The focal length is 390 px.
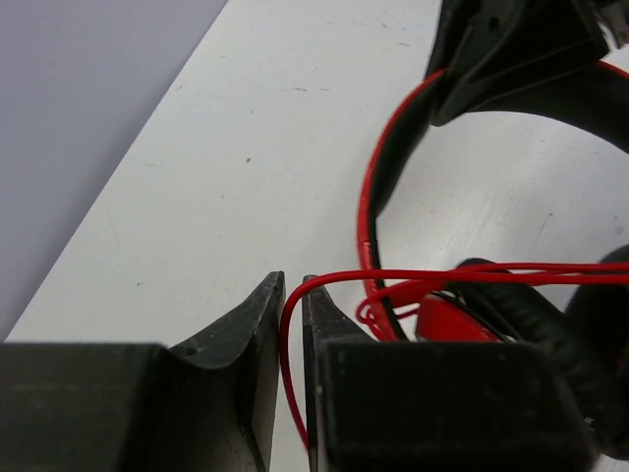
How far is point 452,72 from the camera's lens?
17.8cm

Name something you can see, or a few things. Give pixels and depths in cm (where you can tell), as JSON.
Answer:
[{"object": "soft black ear cushion", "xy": [531, 306], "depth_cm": 14.7}, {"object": "thin red cord", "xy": [442, 274]}]

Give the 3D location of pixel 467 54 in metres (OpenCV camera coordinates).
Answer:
(0.069, -0.080, 0.166)

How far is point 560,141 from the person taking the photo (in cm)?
34.3

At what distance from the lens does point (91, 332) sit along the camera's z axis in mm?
487

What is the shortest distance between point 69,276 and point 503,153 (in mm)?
565

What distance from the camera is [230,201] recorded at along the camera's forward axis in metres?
0.47

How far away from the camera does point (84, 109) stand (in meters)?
0.52

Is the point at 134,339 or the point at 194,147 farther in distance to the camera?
the point at 194,147

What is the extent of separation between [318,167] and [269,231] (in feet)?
0.30

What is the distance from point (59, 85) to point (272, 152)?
28.7cm

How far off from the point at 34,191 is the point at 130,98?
183 millimetres

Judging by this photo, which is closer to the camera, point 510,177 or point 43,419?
point 43,419

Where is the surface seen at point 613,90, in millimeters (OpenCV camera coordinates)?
(146, -71, 182)

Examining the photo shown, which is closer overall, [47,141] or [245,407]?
[245,407]

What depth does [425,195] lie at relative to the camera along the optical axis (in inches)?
14.83

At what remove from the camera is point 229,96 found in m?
0.54

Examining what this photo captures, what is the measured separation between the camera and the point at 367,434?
0.03 m
